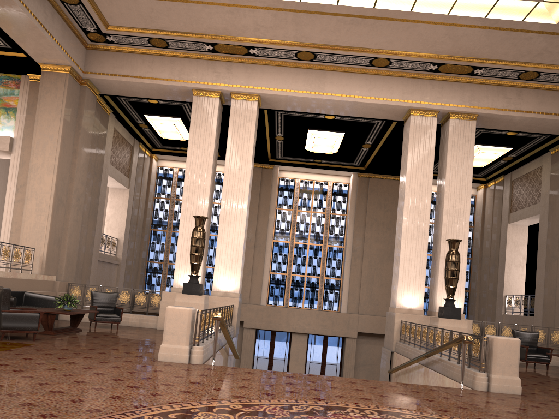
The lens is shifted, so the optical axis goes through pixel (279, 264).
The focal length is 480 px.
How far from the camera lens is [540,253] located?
1489cm

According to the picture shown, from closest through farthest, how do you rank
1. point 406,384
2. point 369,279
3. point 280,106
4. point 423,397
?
point 423,397 < point 406,384 < point 280,106 < point 369,279

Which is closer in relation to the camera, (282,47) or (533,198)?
(282,47)

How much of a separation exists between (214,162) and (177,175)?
25.2 ft

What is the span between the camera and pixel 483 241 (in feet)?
62.7

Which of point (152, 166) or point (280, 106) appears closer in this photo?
point (280, 106)

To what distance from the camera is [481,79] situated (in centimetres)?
1254

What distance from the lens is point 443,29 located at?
1063 cm

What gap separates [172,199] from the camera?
19986 mm

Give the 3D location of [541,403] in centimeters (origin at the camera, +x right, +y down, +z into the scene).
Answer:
(351, 186, 644)

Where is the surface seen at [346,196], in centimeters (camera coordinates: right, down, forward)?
(281, -283, 2001)

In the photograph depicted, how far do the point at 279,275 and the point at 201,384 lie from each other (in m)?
14.3

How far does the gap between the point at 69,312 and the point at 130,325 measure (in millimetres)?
3328

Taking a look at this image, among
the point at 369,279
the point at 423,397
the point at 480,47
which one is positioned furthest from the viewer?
the point at 369,279

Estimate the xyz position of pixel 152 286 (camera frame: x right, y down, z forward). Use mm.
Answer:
(-5239, 906, 19767)

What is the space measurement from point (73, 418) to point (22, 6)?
9379 mm

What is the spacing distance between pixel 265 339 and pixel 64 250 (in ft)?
29.5

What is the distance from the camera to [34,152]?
1194 centimetres

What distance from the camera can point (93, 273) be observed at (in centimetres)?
1481

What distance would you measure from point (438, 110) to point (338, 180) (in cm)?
759

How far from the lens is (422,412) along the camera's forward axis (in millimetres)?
5204

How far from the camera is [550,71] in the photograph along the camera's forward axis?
11837mm

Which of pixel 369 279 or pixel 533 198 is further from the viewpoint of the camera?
pixel 369 279
